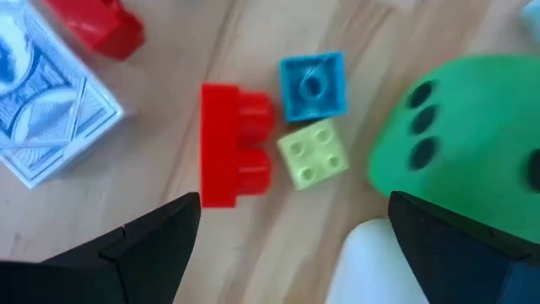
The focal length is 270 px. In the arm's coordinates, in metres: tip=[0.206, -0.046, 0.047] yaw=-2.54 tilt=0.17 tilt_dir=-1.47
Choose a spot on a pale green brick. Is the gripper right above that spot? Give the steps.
Pale green brick: pixel (313, 154)
Where the gripper would land: (280, 166)
Offset right in the image ≈ 0.016 m
Offset up in the image ≈ 0.011 m
Image right, in the arm's axes = (cos(yaw), sin(yaw)) = (cos(-2.54), sin(-2.54)) = (-0.824, -0.566)
Image up, in the arm's axes = (-sin(yaw), cos(yaw)) = (0.566, -0.824)
Move = offset right * image right + offset up * image up = 0.016 * (-0.824, -0.566) + 0.011 * (0.566, -0.824) = (-0.007, -0.018) m
Goal = tip + move = (0.206, -0.046) + (-0.007, -0.018) = (0.199, -0.064) m
Length of the move = sqrt((-0.007)^2 + (-0.018)^2) = 0.019 m
Lined up (within 0.02 m)? 0.019 < 0.02, so yes
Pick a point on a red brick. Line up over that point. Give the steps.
Red brick: pixel (232, 157)
Where the gripper would land: (280, 166)
Offset right in the image ≈ -0.028 m
Offset up in the image ≈ 0.013 m
Image right, in the arm's axes = (cos(yaw), sin(yaw)) = (cos(-2.54), sin(-2.54)) = (-0.824, -0.566)
Image up, in the arm's axes = (-sin(yaw), cos(yaw)) = (0.566, -0.824)
Move = offset right * image right + offset up * image up = -0.028 * (-0.824, -0.566) + 0.013 * (0.566, -0.824) = (0.030, 0.005) m
Goal = tip + move = (0.206, -0.046) + (0.030, 0.005) = (0.236, -0.041) m
Length of the move = sqrt(0.030^2 + 0.005^2) = 0.030 m
Lined up already (within 0.02 m)? 0.030 >= 0.02, so no
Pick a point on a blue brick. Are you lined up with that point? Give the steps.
Blue brick: pixel (312, 85)
Where the gripper would land: (280, 166)
Offset right in the image ≈ 0.015 m
Offset up in the image ≈ 0.048 m
Image right, in the arm's axes = (cos(yaw), sin(yaw)) = (cos(-2.54), sin(-2.54)) = (-0.824, -0.566)
Image up, in the arm's axes = (-sin(yaw), cos(yaw)) = (0.566, -0.824)
Move = offset right * image right + offset up * image up = 0.015 * (-0.824, -0.566) + 0.048 * (0.566, -0.824) = (0.015, -0.048) m
Goal = tip + move = (0.206, -0.046) + (0.015, -0.048) = (0.221, -0.094) m
Length of the move = sqrt(0.015^2 + (-0.048)^2) = 0.050 m
Lined up (within 0.02 m)? 0.050 >= 0.02, so no
